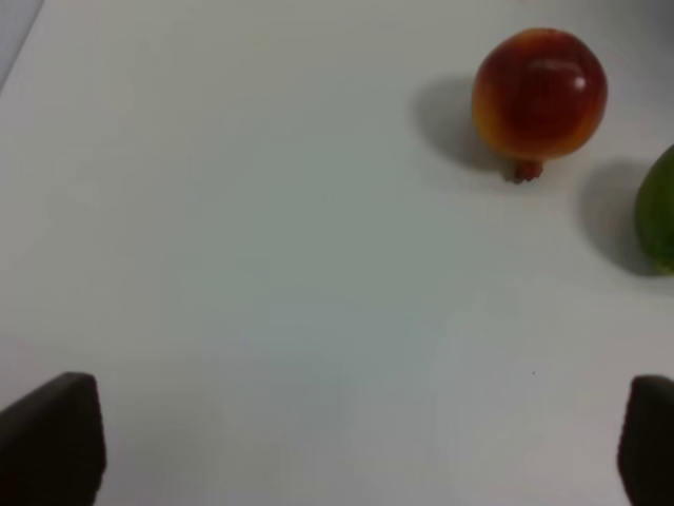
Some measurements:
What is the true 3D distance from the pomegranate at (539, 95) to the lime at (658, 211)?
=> 9.3cm
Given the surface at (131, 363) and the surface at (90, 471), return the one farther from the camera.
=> the surface at (131, 363)
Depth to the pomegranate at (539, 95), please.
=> 37.1cm
